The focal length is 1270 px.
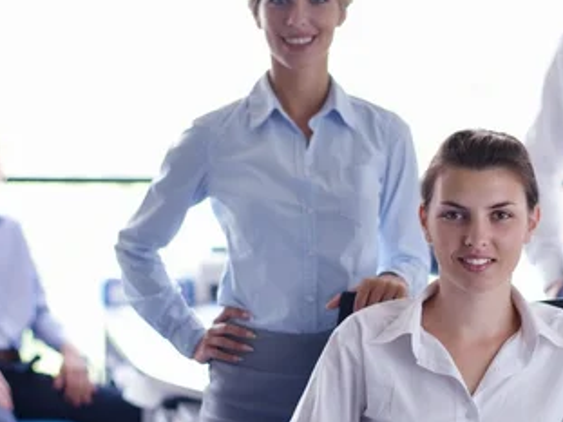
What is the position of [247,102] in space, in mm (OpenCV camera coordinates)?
(-60, -189, 2207)

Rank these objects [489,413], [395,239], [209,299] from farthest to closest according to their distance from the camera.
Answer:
1. [209,299]
2. [395,239]
3. [489,413]

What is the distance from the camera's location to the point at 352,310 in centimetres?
206

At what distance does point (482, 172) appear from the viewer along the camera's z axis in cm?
190

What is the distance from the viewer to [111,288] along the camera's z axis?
4.79 metres

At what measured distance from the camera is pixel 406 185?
225cm

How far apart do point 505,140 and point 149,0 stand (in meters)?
3.23

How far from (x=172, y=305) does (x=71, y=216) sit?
110 inches

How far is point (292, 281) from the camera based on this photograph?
7.00 ft

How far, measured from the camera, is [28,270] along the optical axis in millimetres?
4222

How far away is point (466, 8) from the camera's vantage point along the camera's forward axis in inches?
204

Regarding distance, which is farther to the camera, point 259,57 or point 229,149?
point 259,57

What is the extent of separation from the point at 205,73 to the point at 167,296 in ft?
9.16

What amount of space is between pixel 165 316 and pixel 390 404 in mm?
563

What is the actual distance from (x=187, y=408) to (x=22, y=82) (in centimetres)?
225

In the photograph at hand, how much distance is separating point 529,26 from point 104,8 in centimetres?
174

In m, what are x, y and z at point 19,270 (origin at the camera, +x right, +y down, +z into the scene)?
(-0.87, 0.20, 4.20)

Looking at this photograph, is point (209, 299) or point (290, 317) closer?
point (290, 317)

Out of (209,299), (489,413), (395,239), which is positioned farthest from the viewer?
(209,299)

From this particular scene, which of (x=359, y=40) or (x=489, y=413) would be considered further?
(x=359, y=40)

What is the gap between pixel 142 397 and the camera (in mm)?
3236

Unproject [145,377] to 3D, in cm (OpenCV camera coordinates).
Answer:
(-34, 41, 313)

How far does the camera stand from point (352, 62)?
5089 mm
